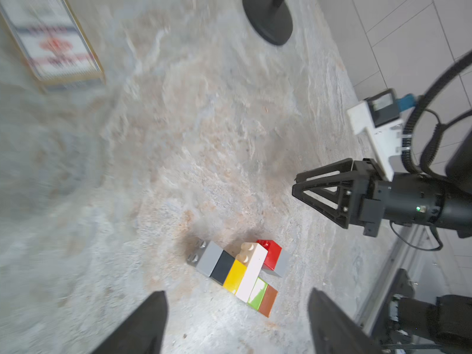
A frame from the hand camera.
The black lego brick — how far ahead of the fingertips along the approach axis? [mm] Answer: 92 mm
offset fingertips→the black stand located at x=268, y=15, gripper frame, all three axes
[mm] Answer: 57 mm to the right, then 185 mm up, then 388 mm forward
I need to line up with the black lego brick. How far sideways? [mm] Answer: 18 mm to the left
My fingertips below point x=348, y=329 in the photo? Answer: no
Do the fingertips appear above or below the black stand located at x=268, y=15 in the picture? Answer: below
